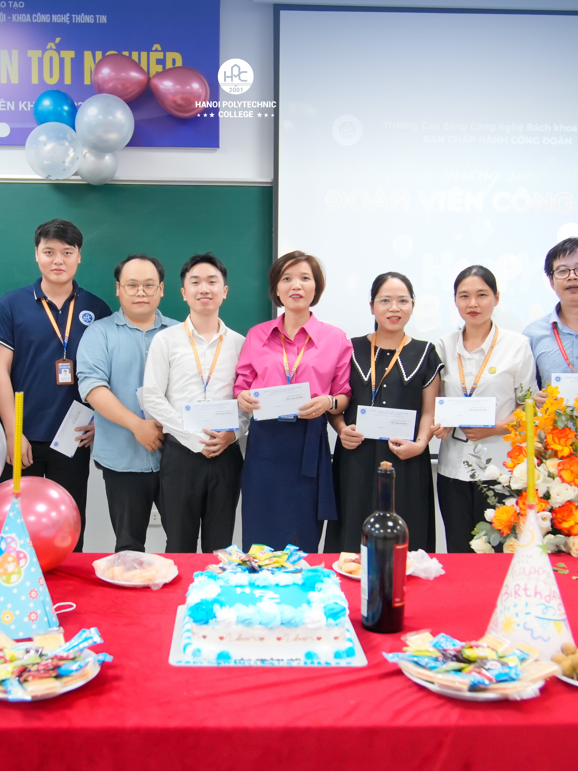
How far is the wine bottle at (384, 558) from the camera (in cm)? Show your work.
Edge pixels: (384, 462), (384, 633)
Actual span ≈ 29.8 cm
Span in pixels = 633 - 462 = 171 px
Focal length ≈ 860 px
Depth = focal length · actual span / span in pixels = 860 · 29.8 / 171 = 149.9 cm
